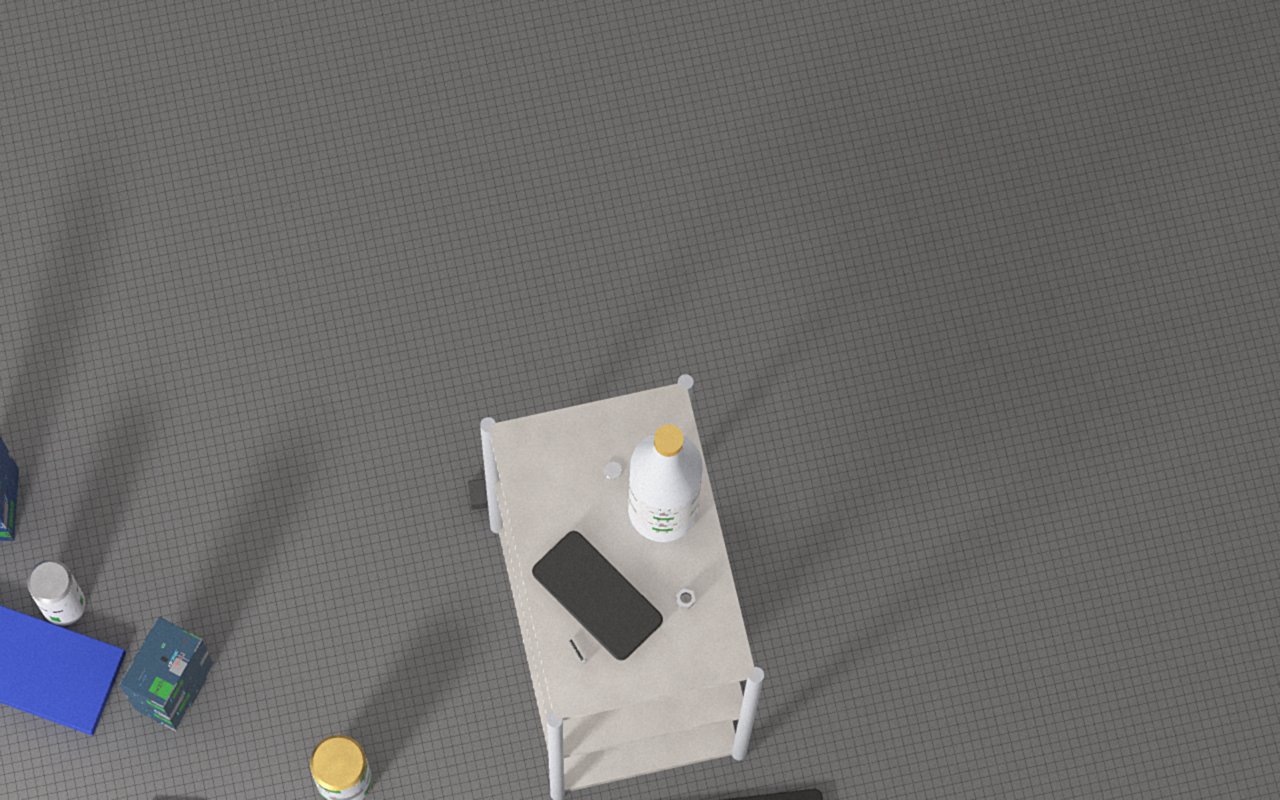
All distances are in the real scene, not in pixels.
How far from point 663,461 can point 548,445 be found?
0.301 metres

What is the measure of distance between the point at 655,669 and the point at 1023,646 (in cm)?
67.6

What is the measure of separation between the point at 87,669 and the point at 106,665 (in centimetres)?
2.3

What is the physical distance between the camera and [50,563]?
4.609 m

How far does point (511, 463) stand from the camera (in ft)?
14.069

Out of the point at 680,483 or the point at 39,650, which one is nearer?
the point at 680,483

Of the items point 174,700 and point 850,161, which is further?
point 850,161

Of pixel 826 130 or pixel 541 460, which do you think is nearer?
pixel 541 460

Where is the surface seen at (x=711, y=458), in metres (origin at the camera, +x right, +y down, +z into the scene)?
(0.088, 0.072, 4.792)

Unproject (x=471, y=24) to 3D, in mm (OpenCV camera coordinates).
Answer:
(-213, -474, 4937)

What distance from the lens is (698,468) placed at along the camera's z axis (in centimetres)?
408.7

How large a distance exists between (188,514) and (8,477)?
225 mm

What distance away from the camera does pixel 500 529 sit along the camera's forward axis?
4.749 meters

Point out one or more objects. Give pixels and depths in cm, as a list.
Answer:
- phone (597, 595): 424.2 cm
- box (167, 674): 455.1 cm

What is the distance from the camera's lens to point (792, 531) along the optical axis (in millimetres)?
4770

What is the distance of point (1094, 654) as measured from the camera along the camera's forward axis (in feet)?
15.534

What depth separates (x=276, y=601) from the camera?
473.8cm

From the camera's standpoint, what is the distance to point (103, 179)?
487.6 centimetres
